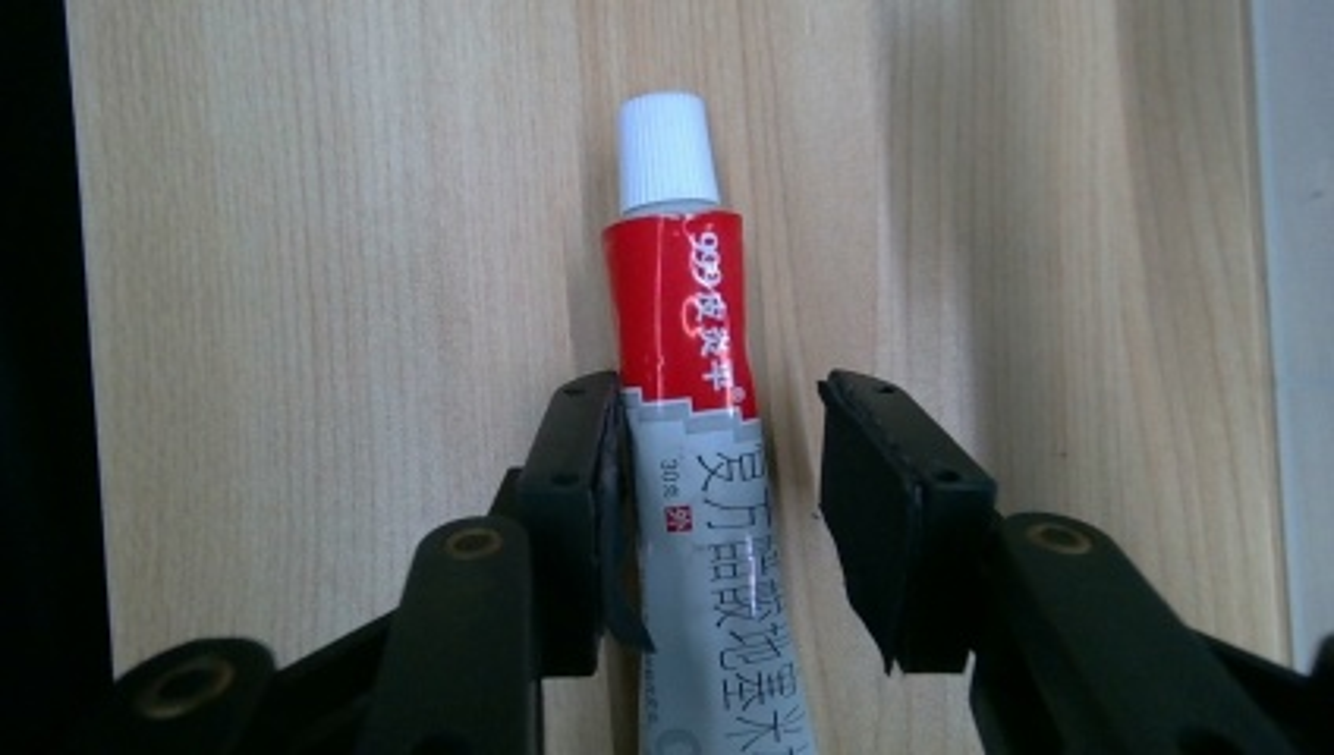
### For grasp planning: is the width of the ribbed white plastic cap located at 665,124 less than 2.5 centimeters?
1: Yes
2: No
1: Yes

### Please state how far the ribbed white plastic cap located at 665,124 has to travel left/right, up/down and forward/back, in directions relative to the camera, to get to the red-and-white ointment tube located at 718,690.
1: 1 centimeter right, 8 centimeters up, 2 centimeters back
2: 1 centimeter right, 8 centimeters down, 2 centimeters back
2: 1 centimeter right, 8 centimeters down, 2 centimeters back

